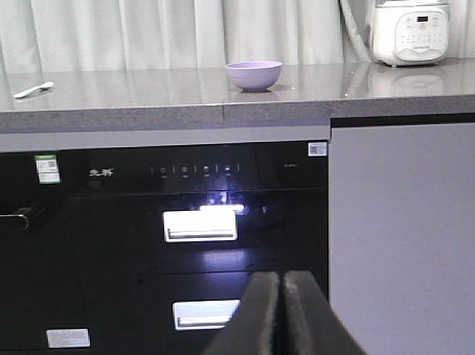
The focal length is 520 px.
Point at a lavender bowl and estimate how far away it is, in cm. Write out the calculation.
Pixel: (252, 76)
Edges: (228, 75), (278, 75)
Apparent span = 278 - 228 = 50 px
Actual span: about 11.4 cm
Depth = focal length * actual span / apparent span = 520 * 11.4 / 50 = 118.6 cm
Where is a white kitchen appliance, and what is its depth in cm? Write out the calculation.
Pixel: (410, 25)
Edges: (377, 6), (448, 6)
Apparent span = 448 - 377 = 71 px
Actual span: about 19.4 cm
Depth = focal length * actual span / apparent span = 520 * 19.4 / 71 = 142.1 cm
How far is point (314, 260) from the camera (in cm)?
118.3
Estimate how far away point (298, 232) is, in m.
1.159
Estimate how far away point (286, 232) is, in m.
1.156
